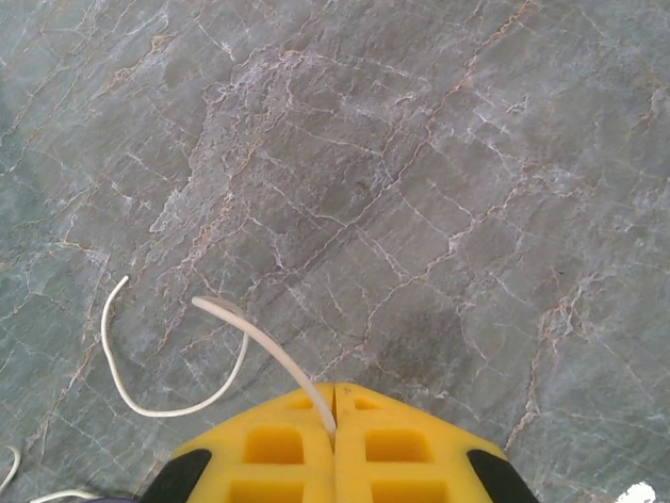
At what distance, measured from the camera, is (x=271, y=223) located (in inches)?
6.29

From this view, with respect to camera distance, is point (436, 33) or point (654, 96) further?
point (436, 33)

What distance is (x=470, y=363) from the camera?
13.5 centimetres

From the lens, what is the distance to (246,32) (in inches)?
7.16

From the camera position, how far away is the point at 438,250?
14.4cm

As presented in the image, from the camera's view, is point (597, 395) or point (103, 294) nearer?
point (597, 395)

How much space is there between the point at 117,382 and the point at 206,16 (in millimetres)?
162

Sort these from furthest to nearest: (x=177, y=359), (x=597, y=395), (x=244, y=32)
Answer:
(x=244, y=32) > (x=177, y=359) > (x=597, y=395)

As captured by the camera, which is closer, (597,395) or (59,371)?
(597,395)

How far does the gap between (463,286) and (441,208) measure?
0.028 m

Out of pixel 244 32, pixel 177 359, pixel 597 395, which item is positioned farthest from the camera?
pixel 244 32

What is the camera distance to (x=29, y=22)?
0.212 m

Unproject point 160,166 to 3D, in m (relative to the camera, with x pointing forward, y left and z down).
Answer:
(0.176, 0.074, -0.036)

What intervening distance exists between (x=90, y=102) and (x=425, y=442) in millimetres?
205

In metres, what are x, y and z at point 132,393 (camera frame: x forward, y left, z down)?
(0.157, 0.076, 0.054)

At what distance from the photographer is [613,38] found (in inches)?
5.80

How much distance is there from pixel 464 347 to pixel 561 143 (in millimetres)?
79

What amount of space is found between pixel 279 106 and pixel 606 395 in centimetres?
15.4

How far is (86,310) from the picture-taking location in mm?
169

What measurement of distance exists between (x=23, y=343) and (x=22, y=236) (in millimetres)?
47

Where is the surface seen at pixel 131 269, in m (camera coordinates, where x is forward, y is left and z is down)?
(0.168, 0.082, 0.007)

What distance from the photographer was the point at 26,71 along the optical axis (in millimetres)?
205

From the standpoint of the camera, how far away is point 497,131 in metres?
0.149
